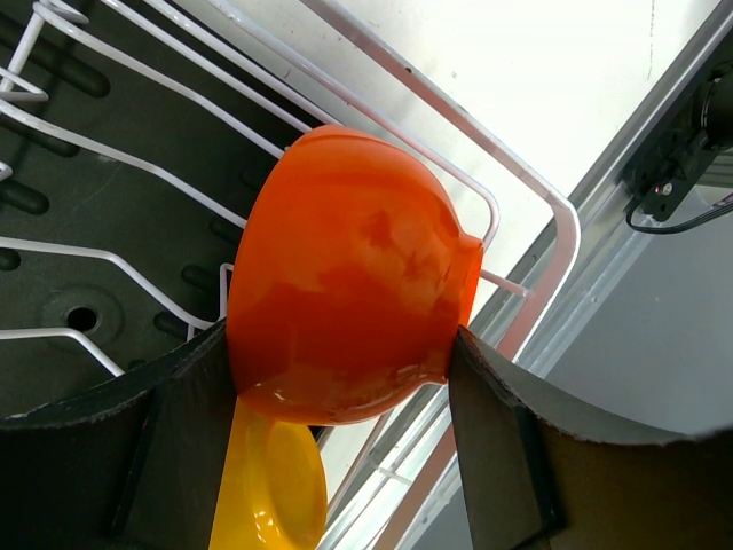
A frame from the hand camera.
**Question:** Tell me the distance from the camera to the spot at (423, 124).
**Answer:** ~284mm.

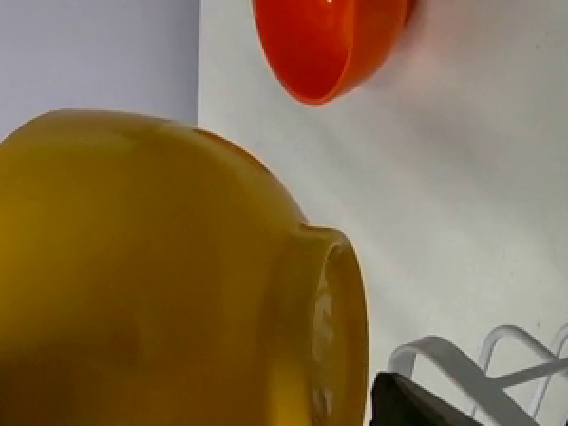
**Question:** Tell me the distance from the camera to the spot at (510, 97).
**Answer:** ~382mm.

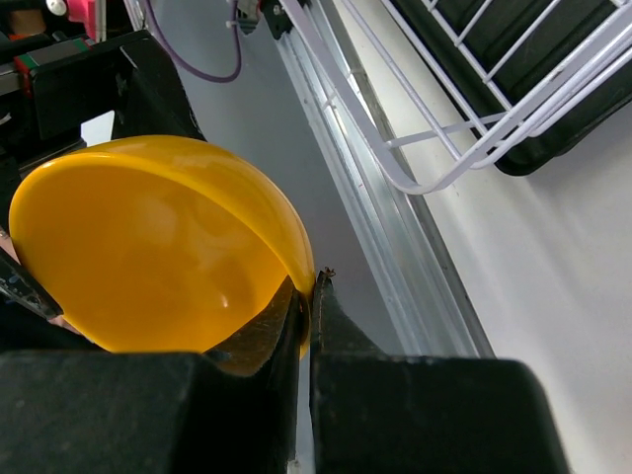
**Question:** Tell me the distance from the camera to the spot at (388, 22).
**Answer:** ~326mm.

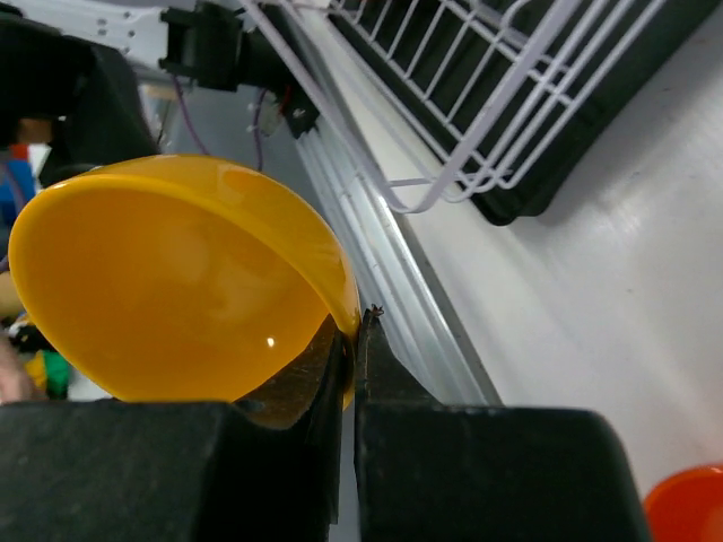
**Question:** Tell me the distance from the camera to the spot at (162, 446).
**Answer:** ~32mm.

